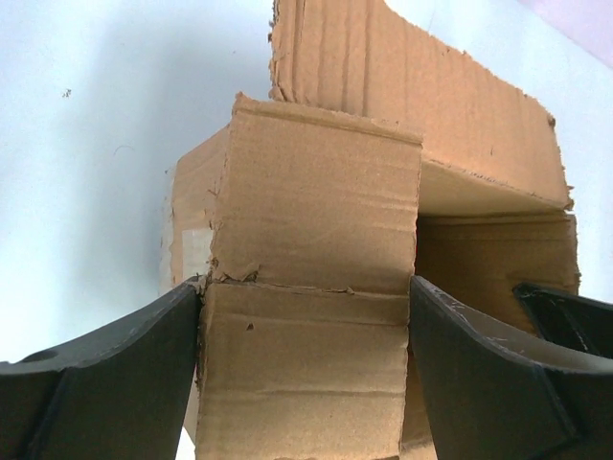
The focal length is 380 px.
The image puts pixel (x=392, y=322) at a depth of 5.5 inches.
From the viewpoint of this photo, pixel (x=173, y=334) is 4.3 inches away.
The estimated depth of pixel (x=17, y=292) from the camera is 11.2 inches.
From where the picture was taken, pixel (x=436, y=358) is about 4.4 inches away.
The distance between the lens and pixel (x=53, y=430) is 2.4 inches.
